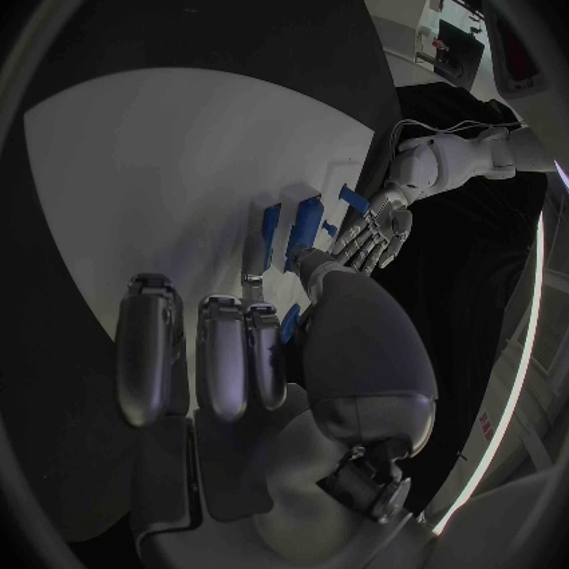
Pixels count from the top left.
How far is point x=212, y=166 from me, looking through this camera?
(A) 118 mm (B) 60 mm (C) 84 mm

C

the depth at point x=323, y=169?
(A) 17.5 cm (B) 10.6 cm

A

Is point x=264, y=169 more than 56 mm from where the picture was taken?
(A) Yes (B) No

A

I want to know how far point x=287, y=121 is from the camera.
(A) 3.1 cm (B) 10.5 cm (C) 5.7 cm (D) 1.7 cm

B

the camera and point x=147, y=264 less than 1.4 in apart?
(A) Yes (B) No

B

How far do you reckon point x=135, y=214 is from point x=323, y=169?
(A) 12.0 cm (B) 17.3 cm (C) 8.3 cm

B

